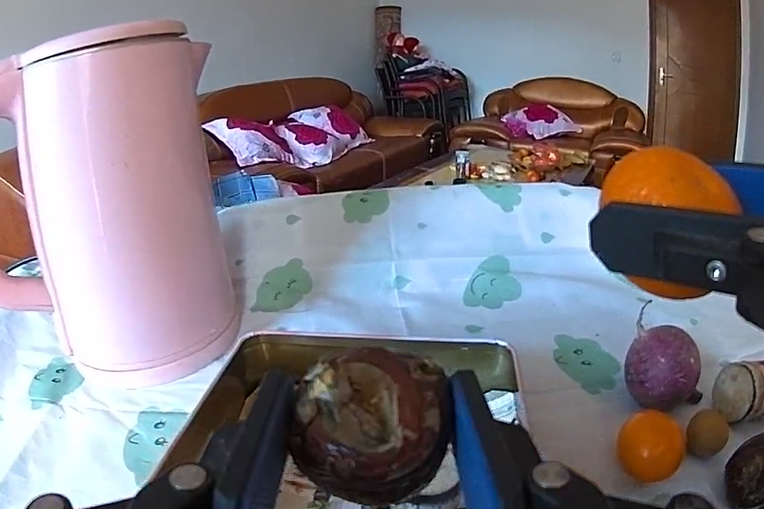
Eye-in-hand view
[request] How wide is the dark brown fruit at pixel (372,419) where the fingers would close on it? I need it in metres. Use a full sentence.
[reply] For the dark brown fruit at pixel (372,419), the width is 0.035 m.
[request] please estimate depth for the dark brown fruit at pixel (372,419)
I need it in metres. Use a full sentence.
[reply] Relative to the camera, the dark brown fruit at pixel (372,419) sits at a depth of 0.100 m.
[request] How far back from the lens is the pink kettle? I need it in metres. Use a full sentence.
[reply] From the lens, the pink kettle is about 0.280 m away.
[request] How far is it from the pink kettle at pixel (134,286) over to the dark brown fruit at pixel (372,419)? I need it in metres. Use a full sentence.
[reply] A string stretched from the pink kettle at pixel (134,286) to the dark brown fruit at pixel (372,419) would measure 0.234 m.
